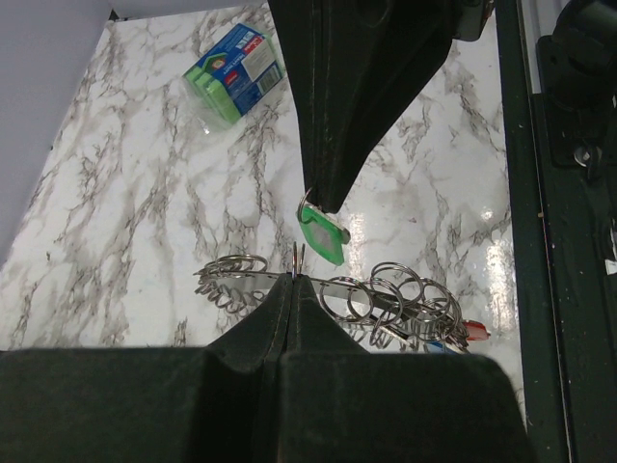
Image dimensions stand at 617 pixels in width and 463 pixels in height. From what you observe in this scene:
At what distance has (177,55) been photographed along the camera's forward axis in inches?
25.92

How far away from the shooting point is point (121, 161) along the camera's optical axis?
0.59 metres

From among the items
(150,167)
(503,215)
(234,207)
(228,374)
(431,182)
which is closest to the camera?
(228,374)

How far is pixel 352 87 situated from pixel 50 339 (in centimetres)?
55.9

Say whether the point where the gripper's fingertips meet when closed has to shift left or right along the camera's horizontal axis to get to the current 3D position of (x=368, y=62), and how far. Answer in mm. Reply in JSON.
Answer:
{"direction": "right", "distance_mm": 23}

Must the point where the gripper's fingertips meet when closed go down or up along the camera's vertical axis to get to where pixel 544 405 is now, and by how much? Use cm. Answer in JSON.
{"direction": "down", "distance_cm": 14.3}

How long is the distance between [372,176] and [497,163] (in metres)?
0.15

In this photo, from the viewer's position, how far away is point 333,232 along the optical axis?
0.16 meters

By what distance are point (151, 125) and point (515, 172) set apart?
0.54 metres

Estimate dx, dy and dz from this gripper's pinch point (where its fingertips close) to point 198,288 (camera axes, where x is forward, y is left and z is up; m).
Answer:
(0.283, 0.123, -0.042)

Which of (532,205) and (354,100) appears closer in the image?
(354,100)

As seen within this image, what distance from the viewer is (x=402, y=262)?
1.426 ft

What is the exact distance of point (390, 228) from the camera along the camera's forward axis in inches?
17.85

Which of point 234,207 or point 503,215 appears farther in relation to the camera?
point 234,207

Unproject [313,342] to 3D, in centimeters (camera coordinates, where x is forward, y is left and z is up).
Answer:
(8.2, -0.1, -2.3)

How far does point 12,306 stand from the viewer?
0.53 meters

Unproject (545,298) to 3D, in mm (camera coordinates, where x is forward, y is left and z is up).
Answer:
(394, -246, -66)

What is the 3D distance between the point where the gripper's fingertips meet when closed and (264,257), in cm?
33.1

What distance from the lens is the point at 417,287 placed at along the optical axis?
0.42 meters

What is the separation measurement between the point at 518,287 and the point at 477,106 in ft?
0.79

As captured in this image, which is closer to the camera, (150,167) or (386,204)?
(386,204)

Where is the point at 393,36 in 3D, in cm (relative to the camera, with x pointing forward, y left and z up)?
(12.4, -2.7, 6.6)

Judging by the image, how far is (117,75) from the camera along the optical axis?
675 millimetres

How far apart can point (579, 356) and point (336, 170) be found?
14.46 inches

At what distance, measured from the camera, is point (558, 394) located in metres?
0.36

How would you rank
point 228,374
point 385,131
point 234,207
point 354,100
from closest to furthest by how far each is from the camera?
1. point 228,374
2. point 354,100
3. point 385,131
4. point 234,207
